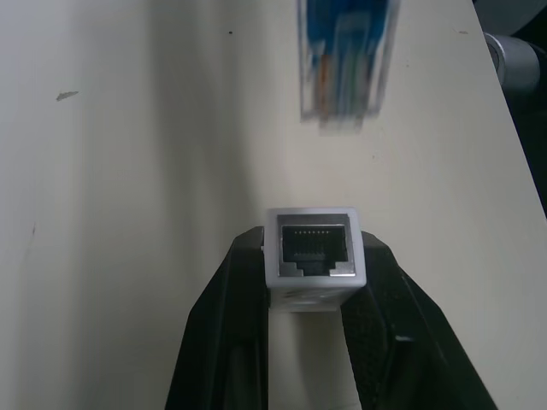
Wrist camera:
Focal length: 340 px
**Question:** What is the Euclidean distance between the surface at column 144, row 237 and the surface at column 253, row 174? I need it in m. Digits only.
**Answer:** 0.040

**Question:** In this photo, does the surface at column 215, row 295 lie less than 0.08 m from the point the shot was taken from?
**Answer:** Yes.

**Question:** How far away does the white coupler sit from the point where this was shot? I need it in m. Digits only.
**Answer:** 0.074

